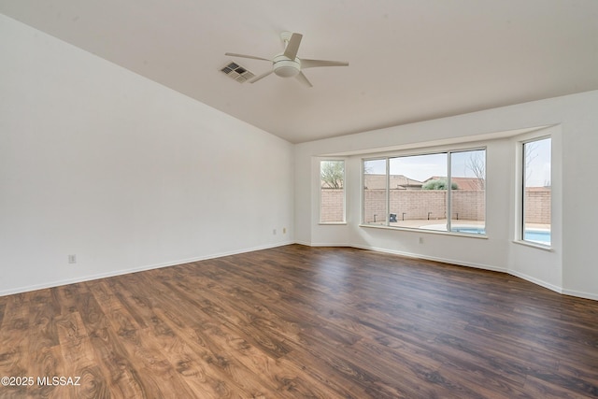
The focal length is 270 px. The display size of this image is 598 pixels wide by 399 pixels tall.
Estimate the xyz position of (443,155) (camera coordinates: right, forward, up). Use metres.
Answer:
(2.80, 5.22, 0.85)

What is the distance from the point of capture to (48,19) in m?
3.43

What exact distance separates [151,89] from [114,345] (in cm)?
401

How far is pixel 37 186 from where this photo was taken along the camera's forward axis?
3635 mm

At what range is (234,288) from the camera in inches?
146

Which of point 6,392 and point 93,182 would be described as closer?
point 6,392

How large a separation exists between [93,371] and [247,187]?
4.32 meters

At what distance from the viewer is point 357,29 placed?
2799 millimetres

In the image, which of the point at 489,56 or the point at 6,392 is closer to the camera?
the point at 6,392

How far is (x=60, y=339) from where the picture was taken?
94.3 inches

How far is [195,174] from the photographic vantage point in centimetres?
515

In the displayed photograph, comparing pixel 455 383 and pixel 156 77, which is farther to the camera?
pixel 156 77

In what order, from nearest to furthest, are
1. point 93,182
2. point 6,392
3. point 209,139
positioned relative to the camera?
point 6,392, point 93,182, point 209,139

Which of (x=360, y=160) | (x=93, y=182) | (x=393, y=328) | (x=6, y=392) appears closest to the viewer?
(x=6, y=392)

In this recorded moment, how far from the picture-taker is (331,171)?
21.7 ft

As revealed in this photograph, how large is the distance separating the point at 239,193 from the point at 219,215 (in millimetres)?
663

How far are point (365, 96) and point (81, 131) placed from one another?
4277mm

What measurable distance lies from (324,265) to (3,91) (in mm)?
5152

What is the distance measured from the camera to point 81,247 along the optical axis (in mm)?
3967

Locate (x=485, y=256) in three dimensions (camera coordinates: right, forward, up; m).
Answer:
(3.23, 4.66, -0.99)

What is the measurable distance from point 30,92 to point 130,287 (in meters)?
2.93

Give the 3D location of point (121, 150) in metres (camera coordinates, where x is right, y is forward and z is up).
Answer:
(-2.83, 4.30, 0.78)

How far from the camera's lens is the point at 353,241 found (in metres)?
6.46
